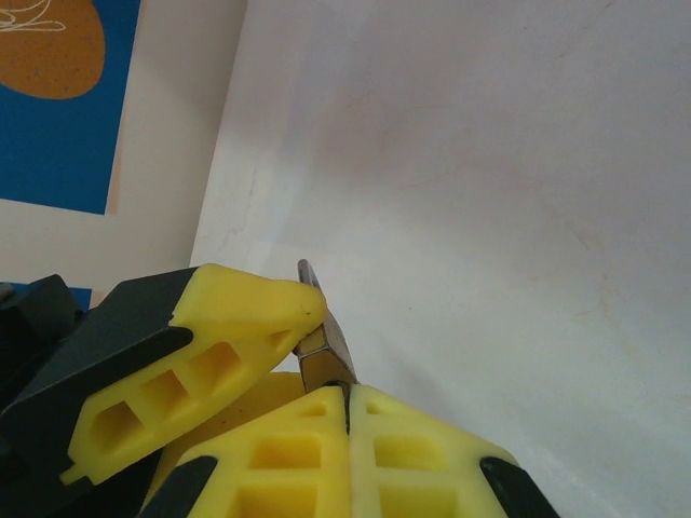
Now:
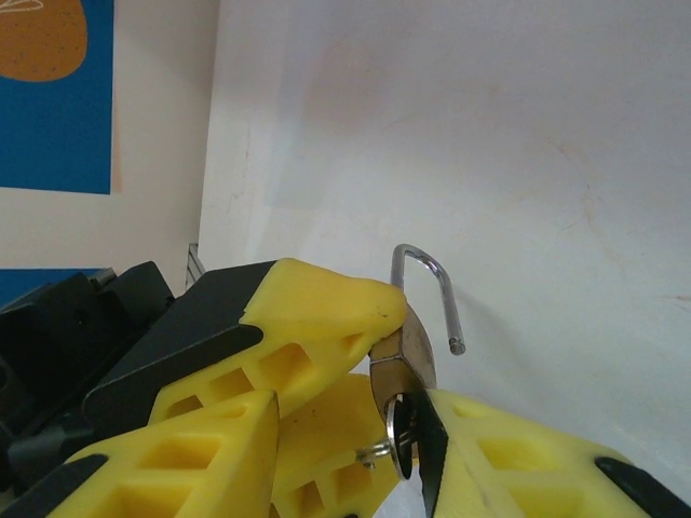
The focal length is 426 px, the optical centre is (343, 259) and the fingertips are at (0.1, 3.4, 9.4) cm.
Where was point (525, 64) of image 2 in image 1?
[549, 151]
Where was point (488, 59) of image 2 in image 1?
[511, 141]
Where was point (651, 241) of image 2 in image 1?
[669, 339]
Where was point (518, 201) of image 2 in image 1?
[531, 280]
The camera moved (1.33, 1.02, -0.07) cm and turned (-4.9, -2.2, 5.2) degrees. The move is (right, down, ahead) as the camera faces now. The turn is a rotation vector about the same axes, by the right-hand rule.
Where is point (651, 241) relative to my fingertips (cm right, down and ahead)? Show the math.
In image 1: (669, 339)
Lens distortion: small
Without the rotation = (669, 339) rotated by (4.9, 2.2, -5.2) degrees = (697, 273)
Parallax in x = 697 − 651 = 46 px
Pixels from centre = 697 − 343 = 354 px
Depth = (focal length × move right − pixels from centre × move ahead) ÷ parallax = (426 × 1.33 − 354 × (-0.07)) ÷ 46 = (566.58 − (-24.78)) ÷ 46 = 591.36 ÷ 46 = 12.9 cm
Right of the camera ≈ 9.5 cm
Down from the camera ≈ -0.5 cm
From the fingertips = (right, down, depth) − fingertips = (9.5, -0.5, 12.9) − (0.1, 3.4, 9.4) = (9.4, -3.9, 3.5) cm
Would the fingertips close on that exact spot? no
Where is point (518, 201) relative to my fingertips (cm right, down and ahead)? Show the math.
In image 1: (531, 280)
Lens distortion: small
Without the rotation = (531, 280) rotated by (4.9, 2.2, -5.2) degrees = (551, 225)
Parallax in x = 551 − 518 = 33 px
Pixels from centre = 551 − 343 = 208 px
Depth = (focal length × move right − pixels from centre × move ahead) ÷ parallax = (426 × 1.33 − 208 × (-0.07)) ÷ 33 = (566.58 − (-14.56)) ÷ 33 = 581.14 ÷ 33 = 17.6 cm
Right of the camera = (x − centre x) × depth ÷ focal length = (518 − 343) × 17.6 ÷ 426 = 7.2 cm
Down from the camera = (y − centre y) × depth ÷ focal length = (201 − 259) × 17.6 ÷ 426 = -2.4 cm
From the fingertips = (right, down, depth) − fingertips = (7.2, -2.4, 17.6) − (0.1, 3.4, 9.4) = (7.1, -5.8, 8.2) cm
Would the fingertips close on that exact spot? no
